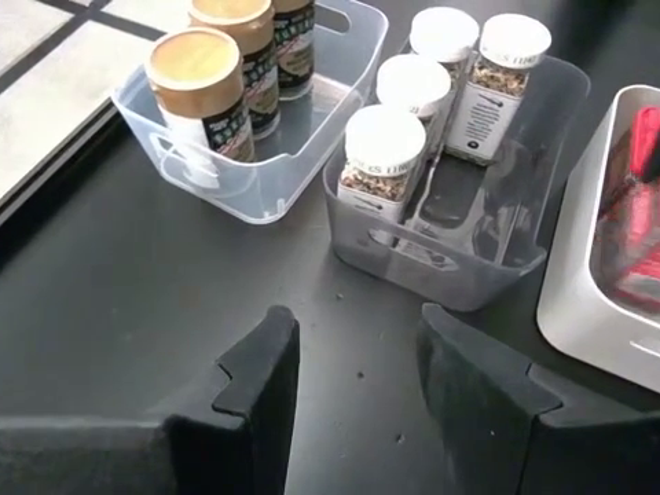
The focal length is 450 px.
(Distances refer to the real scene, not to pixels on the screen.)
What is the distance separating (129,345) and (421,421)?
0.200 meters

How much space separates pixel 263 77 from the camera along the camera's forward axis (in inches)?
13.42

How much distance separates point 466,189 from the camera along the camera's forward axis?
1.235 feet

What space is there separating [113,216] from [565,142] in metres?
0.401

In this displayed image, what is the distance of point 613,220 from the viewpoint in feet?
0.963

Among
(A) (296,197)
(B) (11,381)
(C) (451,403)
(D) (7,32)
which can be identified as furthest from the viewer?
(D) (7,32)

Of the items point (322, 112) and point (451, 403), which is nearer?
point (451, 403)

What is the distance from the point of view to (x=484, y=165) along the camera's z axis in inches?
15.33

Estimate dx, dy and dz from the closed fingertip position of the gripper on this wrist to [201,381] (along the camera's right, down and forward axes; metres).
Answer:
(-0.026, 0.000, -0.043)

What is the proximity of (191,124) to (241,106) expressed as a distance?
36mm

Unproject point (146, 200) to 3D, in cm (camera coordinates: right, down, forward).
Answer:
(-15.2, -3.9, 36.3)

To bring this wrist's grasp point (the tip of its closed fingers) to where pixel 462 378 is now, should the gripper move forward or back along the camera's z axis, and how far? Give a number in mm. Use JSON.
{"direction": "back", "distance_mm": 30}

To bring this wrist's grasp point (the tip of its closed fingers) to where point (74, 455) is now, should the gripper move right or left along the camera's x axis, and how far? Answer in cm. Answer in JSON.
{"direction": "left", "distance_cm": 2.7}

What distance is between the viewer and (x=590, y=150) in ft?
1.103

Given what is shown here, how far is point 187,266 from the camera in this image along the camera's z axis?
1.092ft

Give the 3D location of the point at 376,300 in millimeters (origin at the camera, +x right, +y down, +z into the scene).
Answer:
(33, 38, 324)

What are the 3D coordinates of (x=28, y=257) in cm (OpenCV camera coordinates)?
(-23.2, 0.8, 33.0)

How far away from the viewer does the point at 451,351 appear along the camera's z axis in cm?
8.3

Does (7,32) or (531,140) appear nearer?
(531,140)

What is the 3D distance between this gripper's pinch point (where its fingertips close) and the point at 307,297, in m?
0.216

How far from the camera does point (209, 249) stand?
341 mm

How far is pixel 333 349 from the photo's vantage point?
304mm

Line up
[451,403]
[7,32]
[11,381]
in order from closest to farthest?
[451,403]
[11,381]
[7,32]

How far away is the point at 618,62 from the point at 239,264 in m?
0.448

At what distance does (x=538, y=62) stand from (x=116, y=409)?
1.170 feet

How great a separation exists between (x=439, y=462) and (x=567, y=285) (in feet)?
0.429

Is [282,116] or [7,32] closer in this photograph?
[282,116]
